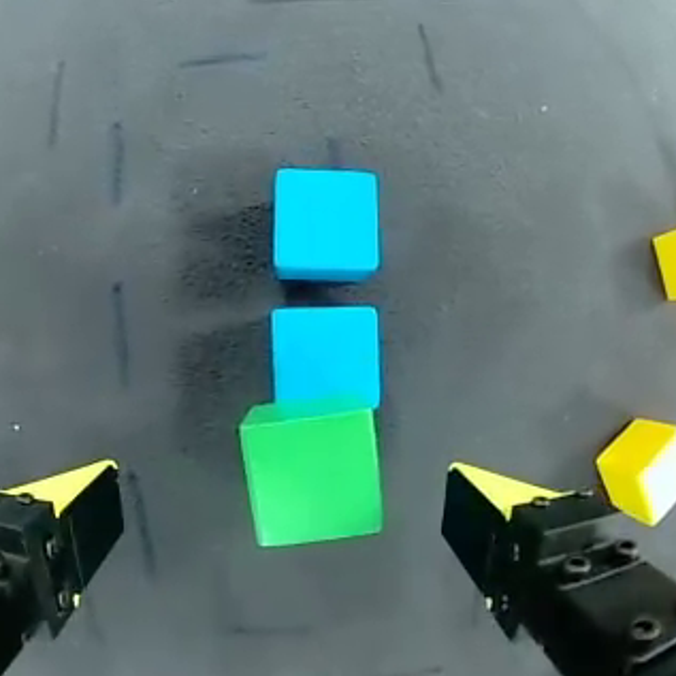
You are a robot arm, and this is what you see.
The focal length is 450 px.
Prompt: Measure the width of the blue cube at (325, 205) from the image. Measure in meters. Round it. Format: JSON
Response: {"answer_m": 0.03}

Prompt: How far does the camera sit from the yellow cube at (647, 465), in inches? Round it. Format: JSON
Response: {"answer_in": 5}

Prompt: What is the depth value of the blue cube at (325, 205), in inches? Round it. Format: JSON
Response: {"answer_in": 5}

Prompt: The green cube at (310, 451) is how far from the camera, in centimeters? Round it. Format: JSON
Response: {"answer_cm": 10}

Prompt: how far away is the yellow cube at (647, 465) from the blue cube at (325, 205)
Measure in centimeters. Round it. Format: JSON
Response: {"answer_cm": 15}

